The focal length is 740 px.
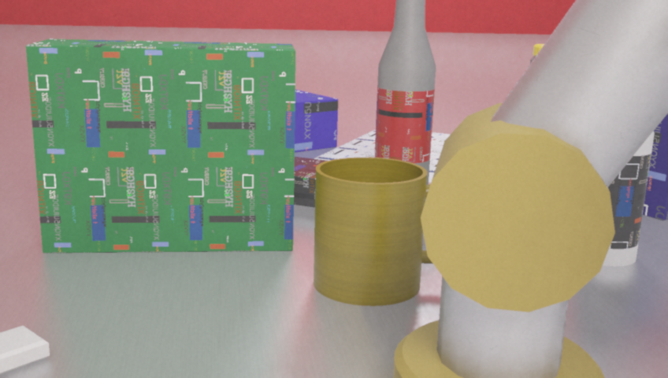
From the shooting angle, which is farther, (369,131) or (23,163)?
(369,131)

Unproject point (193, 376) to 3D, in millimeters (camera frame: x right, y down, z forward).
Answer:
(-80, 107, 420)

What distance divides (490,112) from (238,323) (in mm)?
222

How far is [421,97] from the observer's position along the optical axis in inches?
29.64

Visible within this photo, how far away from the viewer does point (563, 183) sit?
307 mm

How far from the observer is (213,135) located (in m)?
0.588

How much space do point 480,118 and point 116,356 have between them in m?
0.254

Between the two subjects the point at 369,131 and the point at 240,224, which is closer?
the point at 240,224

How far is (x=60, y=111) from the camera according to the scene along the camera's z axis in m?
0.572

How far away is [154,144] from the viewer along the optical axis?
0.586m

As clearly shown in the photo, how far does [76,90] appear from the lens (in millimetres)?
569

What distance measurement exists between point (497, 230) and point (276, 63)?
307 mm

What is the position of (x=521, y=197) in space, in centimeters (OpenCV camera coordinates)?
(7.9, 0.3, 31.2)

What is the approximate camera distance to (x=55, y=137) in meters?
0.577

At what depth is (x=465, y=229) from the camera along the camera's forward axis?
0.321 metres

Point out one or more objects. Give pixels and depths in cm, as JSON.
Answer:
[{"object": "mug", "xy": [369, 230], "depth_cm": 50.4}, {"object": "box", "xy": [163, 145], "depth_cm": 58.7}]

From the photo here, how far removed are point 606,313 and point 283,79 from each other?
0.969ft

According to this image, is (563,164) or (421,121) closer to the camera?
(563,164)
